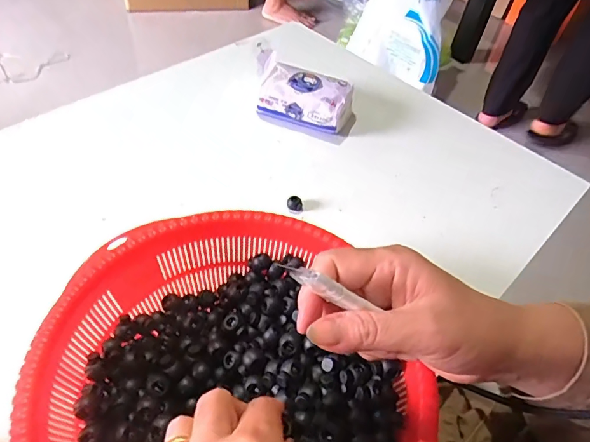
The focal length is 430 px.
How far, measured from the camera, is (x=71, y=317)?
0.27 metres

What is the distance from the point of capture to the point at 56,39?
5.086ft

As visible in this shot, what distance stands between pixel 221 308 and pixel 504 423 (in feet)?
0.81

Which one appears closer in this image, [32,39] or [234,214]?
[234,214]

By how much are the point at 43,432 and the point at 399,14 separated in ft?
4.04

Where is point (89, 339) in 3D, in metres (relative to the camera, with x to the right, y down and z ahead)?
(-0.140, 0.081, 0.297)

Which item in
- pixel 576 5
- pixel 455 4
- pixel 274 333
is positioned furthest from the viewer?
pixel 455 4

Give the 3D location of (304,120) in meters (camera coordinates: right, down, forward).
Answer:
(0.011, -0.122, 0.525)

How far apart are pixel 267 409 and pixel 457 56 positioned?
5.928 ft

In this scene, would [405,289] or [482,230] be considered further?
[482,230]

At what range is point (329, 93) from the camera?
51.5 cm

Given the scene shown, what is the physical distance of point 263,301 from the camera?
0.33 meters

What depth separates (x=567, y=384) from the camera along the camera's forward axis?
0.24 metres

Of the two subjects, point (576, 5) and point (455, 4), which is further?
point (455, 4)

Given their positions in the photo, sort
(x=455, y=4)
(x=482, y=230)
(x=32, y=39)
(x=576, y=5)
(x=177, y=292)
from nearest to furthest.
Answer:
(x=177, y=292) < (x=482, y=230) < (x=576, y=5) < (x=32, y=39) < (x=455, y=4)

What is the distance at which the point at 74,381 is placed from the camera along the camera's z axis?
0.28 metres

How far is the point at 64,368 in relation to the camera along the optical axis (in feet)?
0.93

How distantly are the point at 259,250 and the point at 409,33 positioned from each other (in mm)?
1057

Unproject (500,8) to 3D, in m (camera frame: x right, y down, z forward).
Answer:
(0.887, -0.917, 1.871)

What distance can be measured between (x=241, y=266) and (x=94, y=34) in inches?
63.12

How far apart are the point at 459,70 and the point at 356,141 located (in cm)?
133.9

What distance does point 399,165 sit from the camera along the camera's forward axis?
51.5 cm

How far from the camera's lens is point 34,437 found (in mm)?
226
